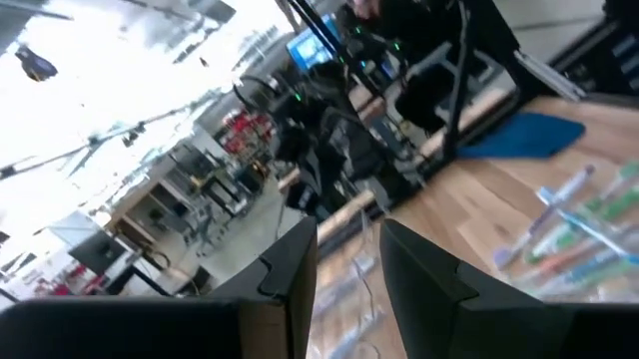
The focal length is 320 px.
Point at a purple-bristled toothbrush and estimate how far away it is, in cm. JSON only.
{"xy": [504, 255], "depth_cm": 45.6}
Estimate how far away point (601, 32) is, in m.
0.659
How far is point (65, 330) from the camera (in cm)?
3.5
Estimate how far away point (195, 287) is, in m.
4.238
